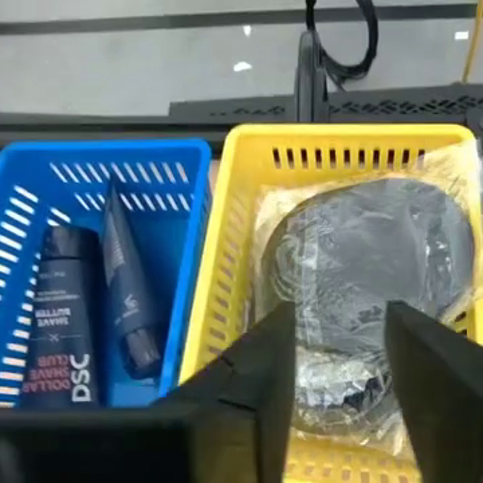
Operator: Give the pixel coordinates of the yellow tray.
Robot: (334, 134)
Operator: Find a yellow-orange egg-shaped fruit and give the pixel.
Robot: no yellow-orange egg-shaped fruit visible
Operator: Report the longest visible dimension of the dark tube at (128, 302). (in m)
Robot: about 0.11 meters
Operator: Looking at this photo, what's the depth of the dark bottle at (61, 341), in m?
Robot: about 0.22 meters
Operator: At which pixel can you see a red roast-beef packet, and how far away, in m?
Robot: red roast-beef packet not found
